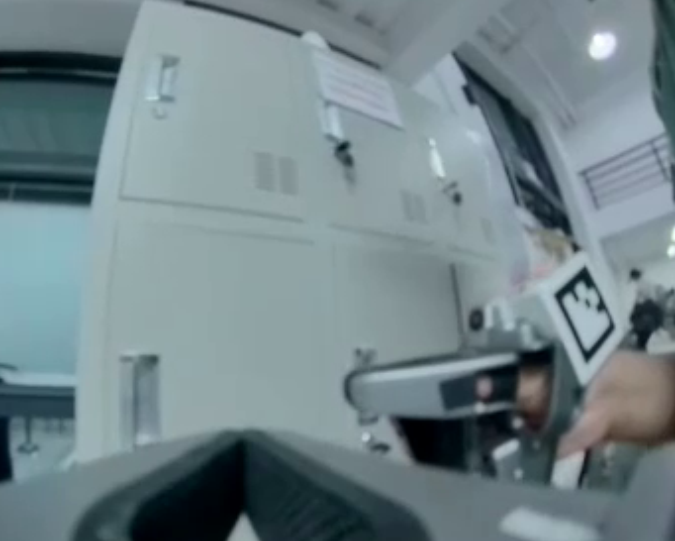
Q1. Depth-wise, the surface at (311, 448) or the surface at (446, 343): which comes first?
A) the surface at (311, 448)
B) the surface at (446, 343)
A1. A) the surface at (311, 448)

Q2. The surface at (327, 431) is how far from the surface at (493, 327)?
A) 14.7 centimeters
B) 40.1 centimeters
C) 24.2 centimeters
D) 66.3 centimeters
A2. C) 24.2 centimeters

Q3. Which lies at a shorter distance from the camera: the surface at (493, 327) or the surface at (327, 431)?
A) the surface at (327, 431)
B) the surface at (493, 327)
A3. B) the surface at (493, 327)

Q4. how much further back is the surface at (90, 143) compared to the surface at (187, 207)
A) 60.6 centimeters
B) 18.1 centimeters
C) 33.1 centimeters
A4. A) 60.6 centimeters

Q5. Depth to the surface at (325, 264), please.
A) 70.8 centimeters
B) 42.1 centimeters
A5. B) 42.1 centimeters

